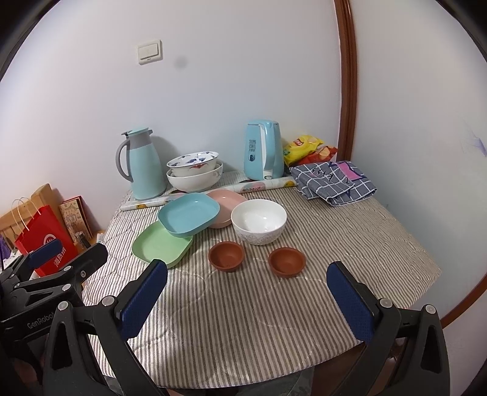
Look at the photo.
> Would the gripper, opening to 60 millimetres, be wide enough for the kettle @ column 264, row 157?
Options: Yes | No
No
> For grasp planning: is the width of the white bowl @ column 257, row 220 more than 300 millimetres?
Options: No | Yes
No
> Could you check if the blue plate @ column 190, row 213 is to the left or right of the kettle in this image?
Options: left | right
left
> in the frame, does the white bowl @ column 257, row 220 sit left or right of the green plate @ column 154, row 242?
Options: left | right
right
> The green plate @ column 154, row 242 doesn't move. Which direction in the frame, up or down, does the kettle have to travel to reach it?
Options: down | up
down
